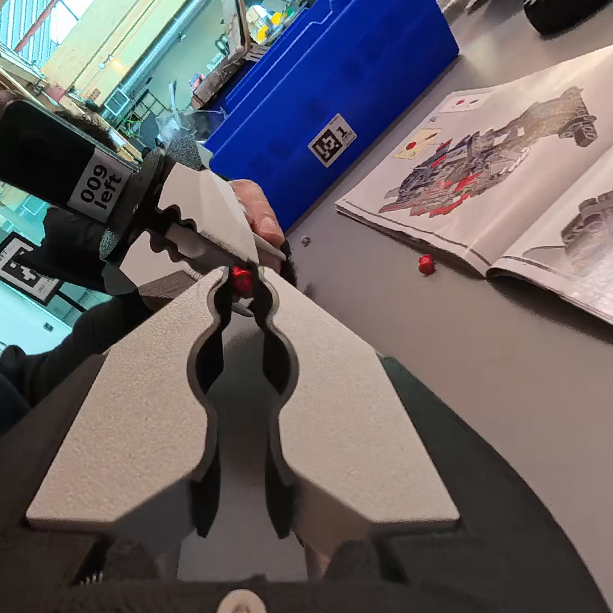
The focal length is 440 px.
### From the surface at (x=117, y=462), how far is the surface at (x=566, y=437) (cm)? Just the number.
13.7

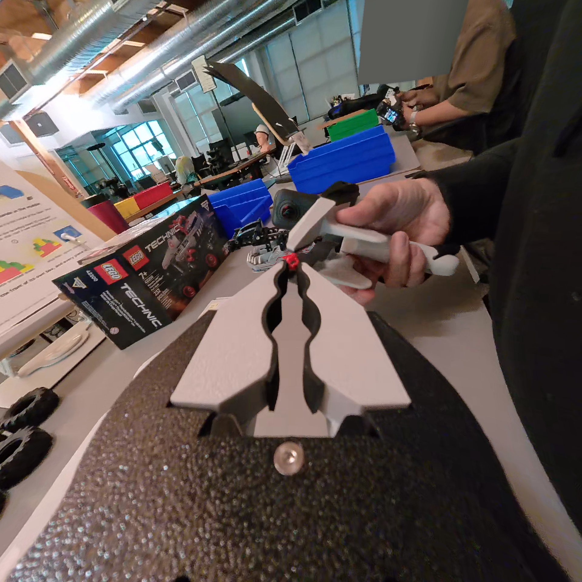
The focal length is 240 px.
### From the surface at (x=184, y=299), how far is the surface at (x=197, y=321) (cm)? Just the number.
38.8

